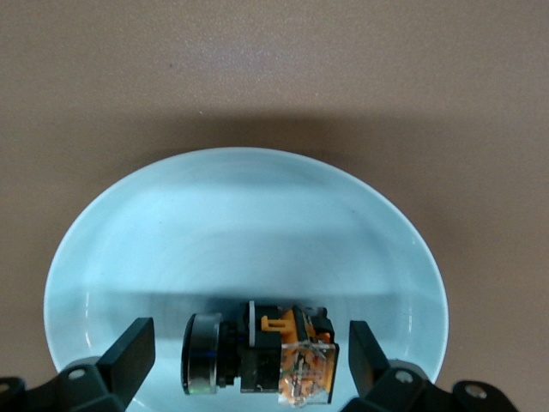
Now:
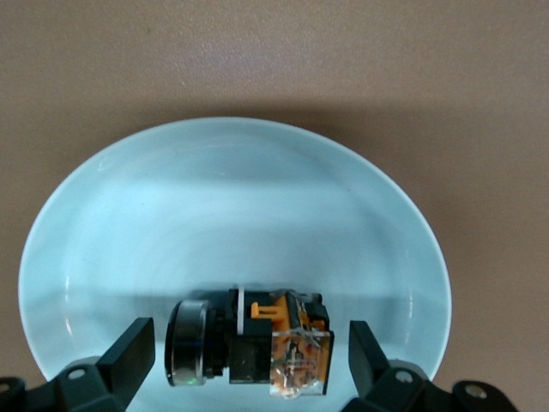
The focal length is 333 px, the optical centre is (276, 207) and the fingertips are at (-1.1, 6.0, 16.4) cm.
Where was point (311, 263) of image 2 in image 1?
[314, 274]
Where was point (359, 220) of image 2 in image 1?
[358, 232]
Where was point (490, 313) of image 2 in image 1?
[485, 315]
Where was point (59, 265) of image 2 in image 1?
[81, 276]
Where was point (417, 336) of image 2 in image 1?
[416, 341]
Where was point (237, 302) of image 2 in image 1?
[248, 314]
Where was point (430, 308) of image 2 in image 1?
[428, 312]
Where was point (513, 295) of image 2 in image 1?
[506, 297]
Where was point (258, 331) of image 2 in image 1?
[268, 343]
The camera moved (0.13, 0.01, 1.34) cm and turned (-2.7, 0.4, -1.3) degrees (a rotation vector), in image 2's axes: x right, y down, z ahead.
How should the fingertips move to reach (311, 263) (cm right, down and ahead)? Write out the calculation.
Match in image 1: (314, 274)
Lens distortion: small
With the camera's turn undone = (314, 274) rotated by (2.7, -0.4, 1.3) degrees = (310, 259)
Shift in y = 259 - 263 = -4 px, too small to triangulate
Depth ≈ 15.4 cm
Right of the camera = (x - centre x) · depth / focal length = (311 - 276) · 15.4 / 333 = 1.6 cm
Down from the camera = (y - centre y) · depth / focal length = (263 - 207) · 15.4 / 333 = 2.6 cm
From the fingertips = (right, down, depth) - fingertips = (1.6, 2.6, 15.4) - (-1.1, 6.0, 16.4) = (2.7, -3.4, -1.0) cm
Would the fingertips close on that exact spot? no
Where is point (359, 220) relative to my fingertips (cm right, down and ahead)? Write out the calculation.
Match in image 1: (358, 232)
Lens distortion: small
With the camera's turn undone = (358, 232) rotated by (2.7, -0.4, 1.3) degrees = (355, 218)
Shift in x = 355 - 359 = -4 px, too small to triangulate
Depth ≈ 14.5 cm
Right of the camera = (x - centre x) · depth / focal length = (359 - 276) · 14.5 / 333 = 3.6 cm
Down from the camera = (y - centre y) · depth / focal length = (220 - 207) · 14.5 / 333 = 0.6 cm
From the fingertips = (right, down, depth) - fingertips = (3.6, 0.6, 14.5) - (-1.1, 6.0, 16.4) = (4.7, -5.4, -1.9) cm
Would the fingertips close on that exact spot? no
